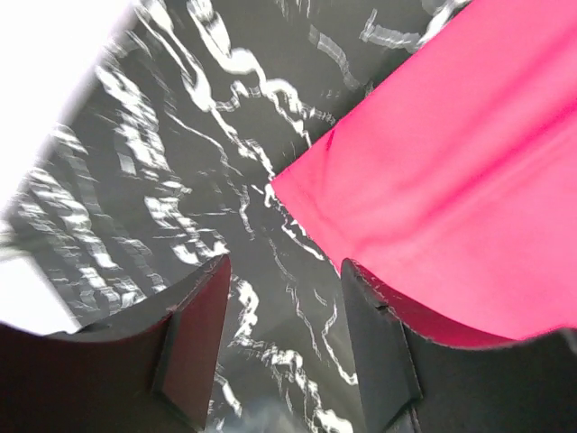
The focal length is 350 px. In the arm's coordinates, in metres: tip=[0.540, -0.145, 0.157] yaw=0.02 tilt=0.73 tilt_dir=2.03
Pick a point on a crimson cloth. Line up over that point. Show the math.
Crimson cloth: at (442, 185)
Spot straight below the gripper: (349, 211)
Offset right in the picture ≈ 0.063 m
Offset up in the picture ≈ 0.024 m
Picture right, in the arm's axes = (cos(yaw), sin(yaw)) = (cos(0.02), sin(0.02)) = (1.000, 0.020)
Picture up, in the arm's axes = (-sin(yaw), cos(yaw)) = (-0.020, 1.000)
Move = offset right × picture right + offset up × picture up = 0.063 × (1.000, 0.020) + 0.024 × (-0.020, 1.000) = (0.063, 0.025) m
Target = tip + move = (0.540, -0.145) + (0.063, 0.025) = (0.603, -0.120) m
Distance to move = √(0.063² + 0.025²) = 0.068 m
Lined up before moving (within 0.02 m)? 0.068 ≥ 0.02, so no
